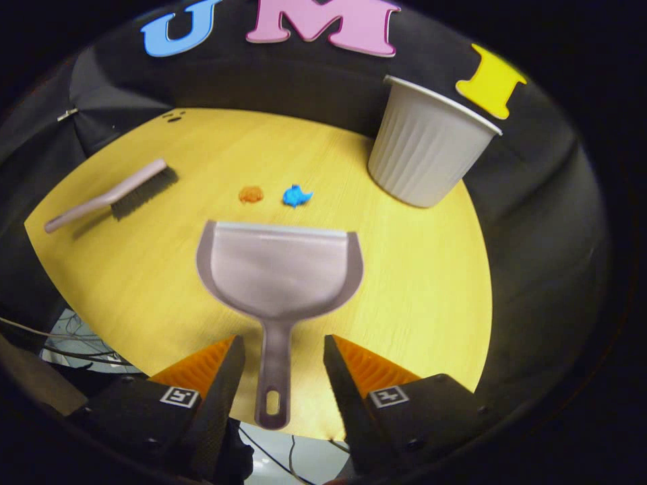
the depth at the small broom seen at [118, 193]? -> Depth: 0.201 metres.
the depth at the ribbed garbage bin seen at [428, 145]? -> Depth: 0.270 metres.
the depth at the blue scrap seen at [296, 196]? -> Depth: 0.321 metres.
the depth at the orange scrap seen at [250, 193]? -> Depth: 0.311 metres.
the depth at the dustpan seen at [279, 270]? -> Depth: 0.255 metres.
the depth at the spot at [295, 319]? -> Depth: 0.213 metres.
